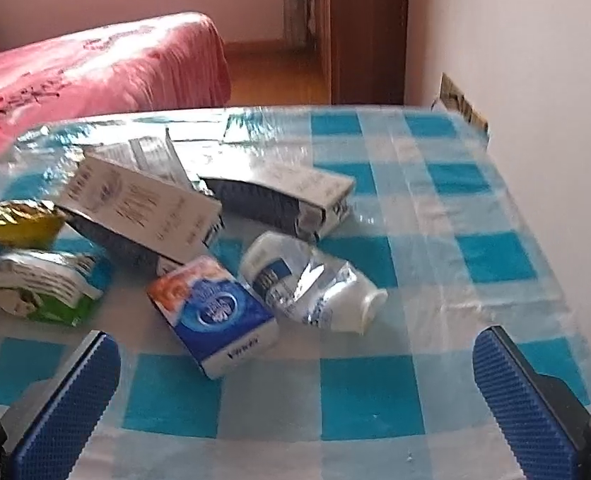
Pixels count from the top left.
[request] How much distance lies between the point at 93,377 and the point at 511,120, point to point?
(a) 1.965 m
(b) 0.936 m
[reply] b
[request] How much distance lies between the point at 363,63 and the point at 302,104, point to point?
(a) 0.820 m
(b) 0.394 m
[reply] b
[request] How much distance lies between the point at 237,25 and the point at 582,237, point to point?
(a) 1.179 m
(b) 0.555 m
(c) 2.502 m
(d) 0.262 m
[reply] c
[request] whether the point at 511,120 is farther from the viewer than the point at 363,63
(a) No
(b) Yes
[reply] a
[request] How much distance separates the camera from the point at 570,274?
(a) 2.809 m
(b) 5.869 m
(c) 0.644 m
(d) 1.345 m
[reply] c
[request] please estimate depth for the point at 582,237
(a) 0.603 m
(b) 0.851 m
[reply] a
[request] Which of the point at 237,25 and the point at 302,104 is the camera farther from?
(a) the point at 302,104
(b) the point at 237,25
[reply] b
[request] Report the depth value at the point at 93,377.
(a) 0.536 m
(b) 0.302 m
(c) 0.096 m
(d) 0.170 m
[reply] c
